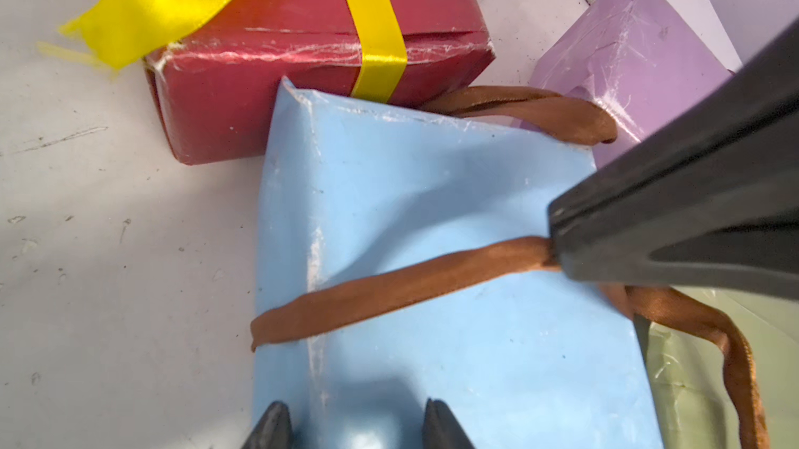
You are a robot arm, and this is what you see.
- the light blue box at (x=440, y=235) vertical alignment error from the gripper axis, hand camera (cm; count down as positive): -3.3
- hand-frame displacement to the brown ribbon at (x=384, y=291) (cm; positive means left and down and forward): (-0.6, -3.0, 1.3)
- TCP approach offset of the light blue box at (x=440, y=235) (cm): 3.6
